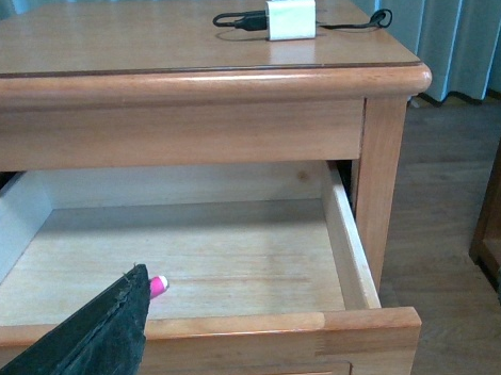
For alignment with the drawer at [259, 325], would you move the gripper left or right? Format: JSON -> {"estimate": "left"}
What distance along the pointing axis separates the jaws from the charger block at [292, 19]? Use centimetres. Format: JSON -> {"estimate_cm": 37}
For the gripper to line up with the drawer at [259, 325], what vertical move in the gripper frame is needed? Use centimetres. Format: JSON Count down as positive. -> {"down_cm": 12}
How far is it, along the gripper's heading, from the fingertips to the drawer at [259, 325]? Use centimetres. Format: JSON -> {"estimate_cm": 9}
